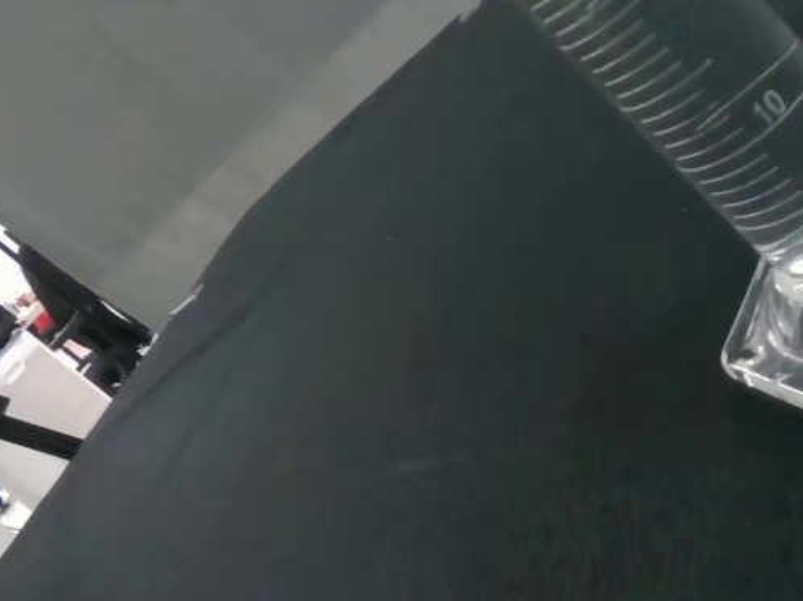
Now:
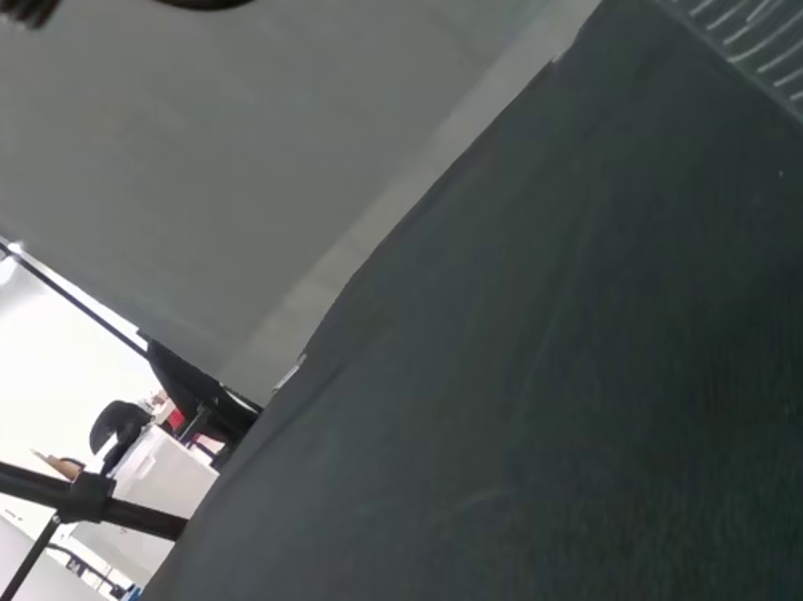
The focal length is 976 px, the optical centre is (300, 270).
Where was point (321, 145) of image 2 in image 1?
[214, 62]
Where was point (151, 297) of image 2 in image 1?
[28, 202]
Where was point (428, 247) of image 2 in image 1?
[335, 199]
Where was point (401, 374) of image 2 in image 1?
[315, 331]
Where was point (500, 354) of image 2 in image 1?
[419, 333]
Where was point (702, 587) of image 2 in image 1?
[609, 579]
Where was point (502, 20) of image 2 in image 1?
out of view
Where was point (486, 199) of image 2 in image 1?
[395, 162]
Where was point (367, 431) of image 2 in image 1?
[282, 384]
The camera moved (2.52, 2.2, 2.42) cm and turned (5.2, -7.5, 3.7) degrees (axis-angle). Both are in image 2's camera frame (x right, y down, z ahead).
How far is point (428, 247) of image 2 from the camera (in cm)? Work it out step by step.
In image 1: (335, 199)
Lens distortion: small
Corrected for the turn = (335, 199) rotated by (-5.2, 7.5, -3.7) degrees = (462, 281)
Disparity in x = 462 - 428 = 34 px
Pixels from centre = 462 - 300 = 162 px
Depth = (focal length * move right - pixels from centre * move ahead) / disparity = (976 * 2.52 - 162 * 2.42) / 34 = (2459.52 - 392.04) / 34 = 2067.48 / 34 = 60.8 cm
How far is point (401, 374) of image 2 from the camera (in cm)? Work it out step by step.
In image 1: (315, 331)
Lens distortion: small
Corrected for the turn = (315, 331) rotated by (-5.2, 7.5, -3.7) degrees = (451, 417)
Disparity in x = 451 - 401 = 50 px
Pixels from centre = 451 - 300 = 151 px
Depth = (focal length * move right - pixels from centre * move ahead) / disparity = (976 * 2.52 - 151 * 2.42) / 50 = (2459.52 - 365.42) / 50 = 2094.1 / 50 = 41.9 cm
